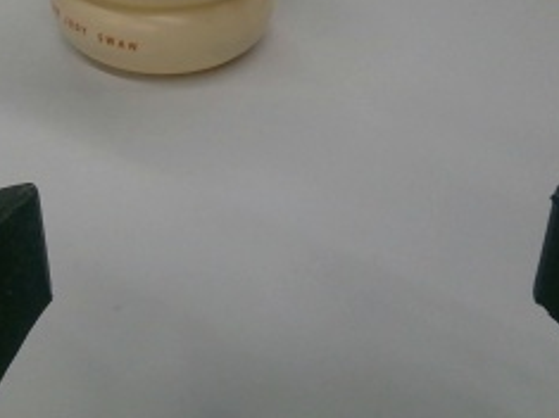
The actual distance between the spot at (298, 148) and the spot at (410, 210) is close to 49 millimetres.
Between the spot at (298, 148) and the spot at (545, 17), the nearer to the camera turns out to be the spot at (298, 148).
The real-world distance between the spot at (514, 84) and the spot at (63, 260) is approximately 216 millimetres.
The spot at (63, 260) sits 159 millimetres from the camera.
